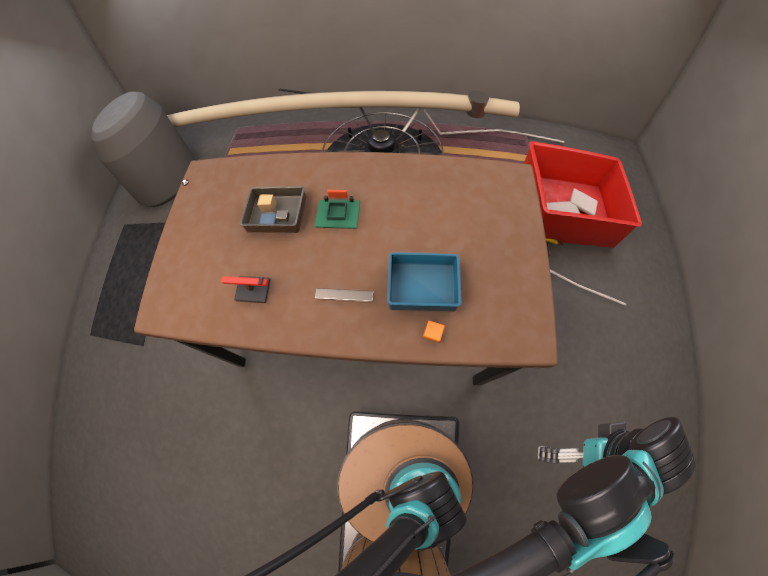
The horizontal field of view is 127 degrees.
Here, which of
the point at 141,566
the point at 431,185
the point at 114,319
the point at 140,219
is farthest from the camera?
the point at 140,219

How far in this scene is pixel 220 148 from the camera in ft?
7.38

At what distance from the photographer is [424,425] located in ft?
2.88

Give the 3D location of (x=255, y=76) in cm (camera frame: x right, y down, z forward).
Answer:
(-92.4, -152.1, 205.7)

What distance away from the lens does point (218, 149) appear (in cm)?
224.7

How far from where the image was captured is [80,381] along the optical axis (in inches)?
64.12

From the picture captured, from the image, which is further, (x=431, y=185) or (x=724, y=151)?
(x=724, y=151)

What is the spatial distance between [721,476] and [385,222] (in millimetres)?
2331

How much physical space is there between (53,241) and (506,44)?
128.59 inches

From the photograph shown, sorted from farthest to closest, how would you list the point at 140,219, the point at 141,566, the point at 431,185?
the point at 140,219, the point at 141,566, the point at 431,185

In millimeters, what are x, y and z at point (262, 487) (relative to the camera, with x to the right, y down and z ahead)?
(-598, 982, 1442)

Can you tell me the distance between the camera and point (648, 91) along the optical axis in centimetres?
172.5

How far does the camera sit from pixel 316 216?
1.03m

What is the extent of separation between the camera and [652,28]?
4.158ft

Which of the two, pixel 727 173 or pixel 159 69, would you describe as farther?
pixel 159 69

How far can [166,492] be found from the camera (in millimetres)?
1408

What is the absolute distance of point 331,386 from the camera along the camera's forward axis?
1.63 m

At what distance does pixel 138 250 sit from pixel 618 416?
3130 mm

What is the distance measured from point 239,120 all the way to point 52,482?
10.193 feet

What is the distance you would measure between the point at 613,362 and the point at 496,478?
0.90 meters

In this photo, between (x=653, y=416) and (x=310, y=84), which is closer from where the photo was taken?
(x=653, y=416)

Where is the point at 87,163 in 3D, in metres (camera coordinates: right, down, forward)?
(-2.218, -0.931, 1.807)

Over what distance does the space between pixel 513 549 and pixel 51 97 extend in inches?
118.02
